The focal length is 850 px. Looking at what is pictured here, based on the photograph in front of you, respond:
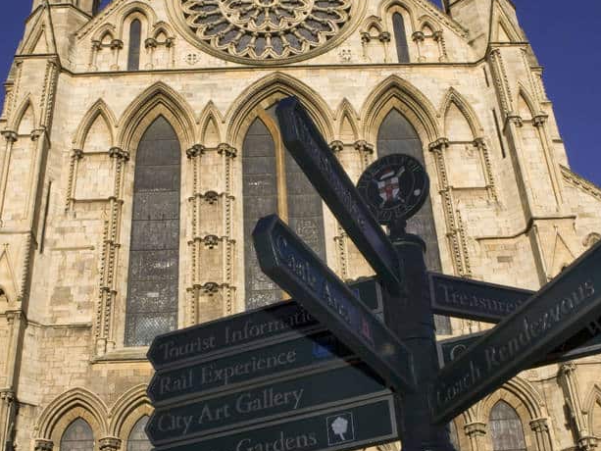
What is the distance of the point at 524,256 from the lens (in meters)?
17.4

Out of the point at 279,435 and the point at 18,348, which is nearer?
the point at 279,435

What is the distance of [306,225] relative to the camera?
18.2 m

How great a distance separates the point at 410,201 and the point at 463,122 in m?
15.6

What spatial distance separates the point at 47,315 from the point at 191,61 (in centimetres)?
737

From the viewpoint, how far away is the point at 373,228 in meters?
4.30

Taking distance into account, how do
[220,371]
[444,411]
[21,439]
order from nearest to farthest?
[444,411]
[220,371]
[21,439]

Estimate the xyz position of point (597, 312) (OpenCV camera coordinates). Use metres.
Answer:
(1.26, 0.37, 3.70)

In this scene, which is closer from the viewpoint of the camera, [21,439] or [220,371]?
[220,371]

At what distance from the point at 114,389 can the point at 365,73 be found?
9.46 meters

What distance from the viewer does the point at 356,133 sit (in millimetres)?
19106

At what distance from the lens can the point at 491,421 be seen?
15778mm

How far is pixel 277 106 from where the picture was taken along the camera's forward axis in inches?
143

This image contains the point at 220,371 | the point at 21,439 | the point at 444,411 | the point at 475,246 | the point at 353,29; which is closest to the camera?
the point at 444,411

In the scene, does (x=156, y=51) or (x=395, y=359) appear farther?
(x=156, y=51)

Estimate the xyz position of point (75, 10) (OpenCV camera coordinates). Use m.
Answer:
(-5.68, -5.42, 20.99)

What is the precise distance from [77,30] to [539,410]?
13.7 m

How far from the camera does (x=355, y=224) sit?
4062mm

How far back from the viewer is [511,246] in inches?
697

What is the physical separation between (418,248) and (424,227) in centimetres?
1402

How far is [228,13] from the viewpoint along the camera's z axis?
2177 cm

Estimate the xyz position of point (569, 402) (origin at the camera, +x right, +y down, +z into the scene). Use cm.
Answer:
(464, 306, 1502)

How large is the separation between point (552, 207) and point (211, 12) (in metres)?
10.0
